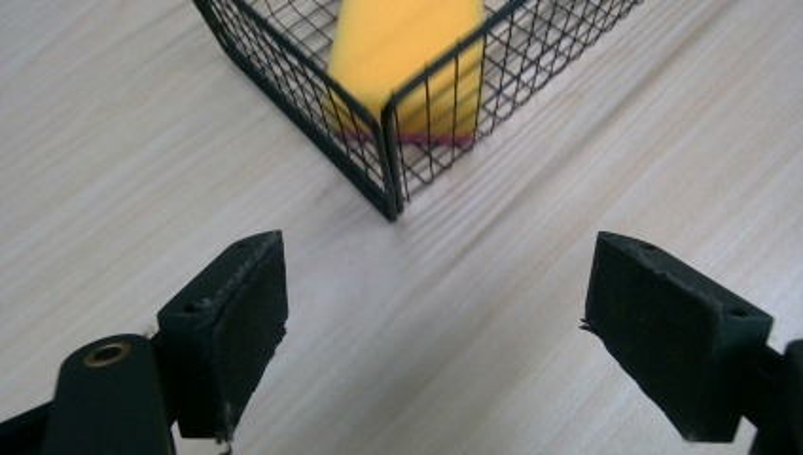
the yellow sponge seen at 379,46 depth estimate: 183 millimetres
